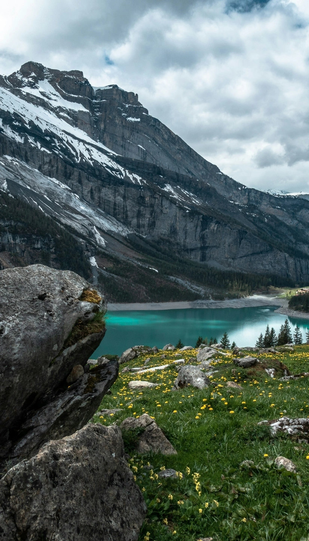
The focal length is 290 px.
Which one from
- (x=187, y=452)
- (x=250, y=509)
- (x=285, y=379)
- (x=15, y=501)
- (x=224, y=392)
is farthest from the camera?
(x=285, y=379)

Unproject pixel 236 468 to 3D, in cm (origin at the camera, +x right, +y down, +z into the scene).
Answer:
(165, 399, 589)

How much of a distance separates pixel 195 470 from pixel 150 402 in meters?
4.97

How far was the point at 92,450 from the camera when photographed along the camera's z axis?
450 cm

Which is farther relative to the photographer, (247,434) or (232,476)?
(247,434)

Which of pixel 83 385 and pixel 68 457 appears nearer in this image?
pixel 68 457

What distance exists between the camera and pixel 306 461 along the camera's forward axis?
5.68 metres

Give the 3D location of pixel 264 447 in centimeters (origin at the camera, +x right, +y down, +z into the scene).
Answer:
(240, 387, 640)

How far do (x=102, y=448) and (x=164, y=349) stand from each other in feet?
125

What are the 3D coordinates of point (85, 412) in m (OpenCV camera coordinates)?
(-1.52, 3.14, 6.46)

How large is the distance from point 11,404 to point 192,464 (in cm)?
389

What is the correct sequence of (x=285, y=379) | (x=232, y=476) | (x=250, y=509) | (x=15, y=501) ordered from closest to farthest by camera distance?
(x=15, y=501) < (x=250, y=509) < (x=232, y=476) < (x=285, y=379)

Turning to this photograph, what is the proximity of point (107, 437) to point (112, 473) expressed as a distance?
52cm

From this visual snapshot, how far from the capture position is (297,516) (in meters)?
4.32

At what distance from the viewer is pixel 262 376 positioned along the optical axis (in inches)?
588

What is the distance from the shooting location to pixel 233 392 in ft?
34.2

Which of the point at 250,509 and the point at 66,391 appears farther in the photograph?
the point at 66,391

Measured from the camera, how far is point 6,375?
201 inches

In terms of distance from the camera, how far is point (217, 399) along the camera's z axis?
9227 millimetres

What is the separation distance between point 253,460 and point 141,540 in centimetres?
289

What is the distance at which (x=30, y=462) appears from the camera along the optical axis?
3891 mm

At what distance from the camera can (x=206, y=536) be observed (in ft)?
14.2

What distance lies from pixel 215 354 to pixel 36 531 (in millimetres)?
21960
